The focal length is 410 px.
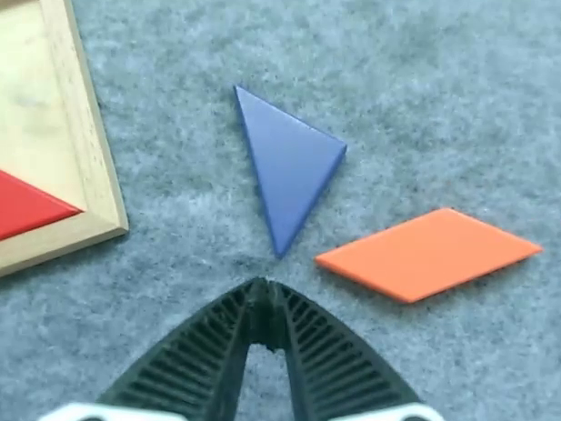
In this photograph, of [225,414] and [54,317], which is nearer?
[225,414]

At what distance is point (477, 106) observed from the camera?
6.34 inches

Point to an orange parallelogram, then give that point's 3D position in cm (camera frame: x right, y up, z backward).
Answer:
[428, 252], at (5.1, -1.5, -14.1)

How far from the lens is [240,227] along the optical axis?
152mm

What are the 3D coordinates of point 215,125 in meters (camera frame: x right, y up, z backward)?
(-0.025, 0.034, -0.163)

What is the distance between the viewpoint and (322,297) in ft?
0.482

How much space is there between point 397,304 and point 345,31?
112 millimetres

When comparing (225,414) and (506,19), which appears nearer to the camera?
(225,414)

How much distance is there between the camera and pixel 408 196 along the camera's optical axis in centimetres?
15.4

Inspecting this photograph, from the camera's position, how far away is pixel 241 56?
0.170m

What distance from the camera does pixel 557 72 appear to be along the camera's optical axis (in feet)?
0.537

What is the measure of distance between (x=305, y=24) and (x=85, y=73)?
0.092 m

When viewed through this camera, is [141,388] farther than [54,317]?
No

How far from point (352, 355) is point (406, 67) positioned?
4.78 inches

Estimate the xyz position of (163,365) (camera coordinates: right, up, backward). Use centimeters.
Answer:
(-2.6, -3.4, -9.1)

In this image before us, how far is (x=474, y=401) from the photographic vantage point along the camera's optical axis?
137 millimetres

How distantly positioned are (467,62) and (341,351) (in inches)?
5.21

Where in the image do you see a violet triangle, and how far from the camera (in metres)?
[288, 162], 0.150 metres

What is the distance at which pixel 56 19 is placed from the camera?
0.171 metres
